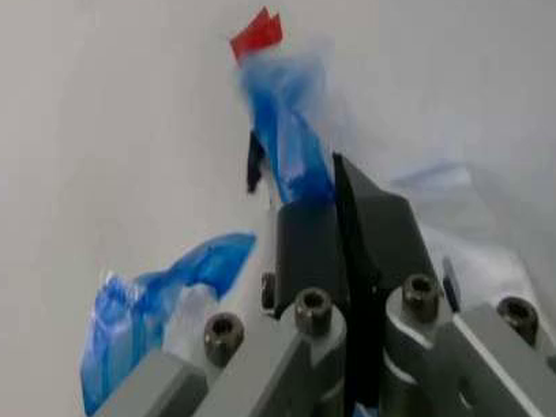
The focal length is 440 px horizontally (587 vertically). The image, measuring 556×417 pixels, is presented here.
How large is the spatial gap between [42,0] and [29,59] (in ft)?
0.217

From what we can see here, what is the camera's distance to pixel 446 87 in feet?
1.189

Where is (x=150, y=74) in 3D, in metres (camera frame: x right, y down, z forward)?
(-0.152, -0.120, 0.525)

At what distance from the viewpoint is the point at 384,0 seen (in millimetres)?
385

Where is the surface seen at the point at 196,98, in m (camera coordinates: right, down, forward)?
(-0.091, -0.092, 0.493)

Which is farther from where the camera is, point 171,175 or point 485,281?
point 171,175

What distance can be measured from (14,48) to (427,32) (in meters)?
0.591

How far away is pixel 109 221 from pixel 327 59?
32.4 centimetres

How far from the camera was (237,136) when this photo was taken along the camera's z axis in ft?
1.536

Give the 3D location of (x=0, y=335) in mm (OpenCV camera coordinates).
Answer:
(-427, 146, 693)

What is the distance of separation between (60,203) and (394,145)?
0.460 meters

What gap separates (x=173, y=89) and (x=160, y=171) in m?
0.073

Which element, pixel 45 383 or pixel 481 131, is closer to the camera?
pixel 481 131

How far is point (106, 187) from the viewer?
567mm

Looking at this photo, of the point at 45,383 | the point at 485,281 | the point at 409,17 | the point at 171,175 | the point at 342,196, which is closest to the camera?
the point at 342,196

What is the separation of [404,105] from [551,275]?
151 millimetres

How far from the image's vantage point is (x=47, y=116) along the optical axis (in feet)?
2.030

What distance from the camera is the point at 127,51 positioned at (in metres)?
0.542

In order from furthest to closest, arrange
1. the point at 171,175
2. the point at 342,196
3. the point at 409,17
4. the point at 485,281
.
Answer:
1. the point at 171,175
2. the point at 409,17
3. the point at 485,281
4. the point at 342,196

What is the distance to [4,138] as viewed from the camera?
667mm

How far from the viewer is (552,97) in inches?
12.78

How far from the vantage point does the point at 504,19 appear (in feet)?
1.111

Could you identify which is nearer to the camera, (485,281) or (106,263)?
(485,281)
